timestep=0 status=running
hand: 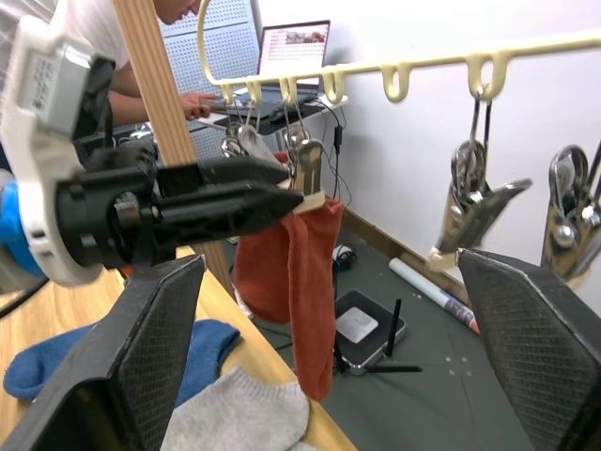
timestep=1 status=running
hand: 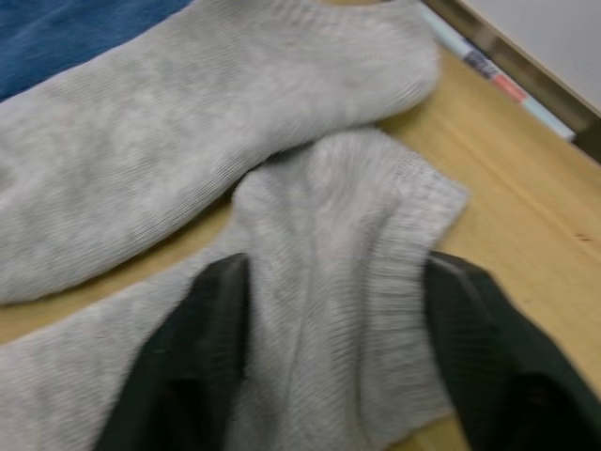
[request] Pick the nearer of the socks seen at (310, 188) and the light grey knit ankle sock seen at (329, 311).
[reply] the light grey knit ankle sock
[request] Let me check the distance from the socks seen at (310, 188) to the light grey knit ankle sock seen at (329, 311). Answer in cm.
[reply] 3.9 centimeters
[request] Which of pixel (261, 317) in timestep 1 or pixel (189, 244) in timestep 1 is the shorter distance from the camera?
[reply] pixel (261, 317) in timestep 1
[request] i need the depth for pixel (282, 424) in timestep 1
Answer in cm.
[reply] 8.5 centimeters
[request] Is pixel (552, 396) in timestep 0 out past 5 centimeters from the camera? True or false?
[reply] true
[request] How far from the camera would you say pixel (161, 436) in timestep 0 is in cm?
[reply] 7.5 centimeters
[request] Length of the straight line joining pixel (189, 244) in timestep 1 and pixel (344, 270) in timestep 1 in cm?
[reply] 5.2 centimeters
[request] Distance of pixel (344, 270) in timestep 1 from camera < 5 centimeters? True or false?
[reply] false
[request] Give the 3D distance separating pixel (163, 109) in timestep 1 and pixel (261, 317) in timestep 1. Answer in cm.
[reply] 8.4 centimeters
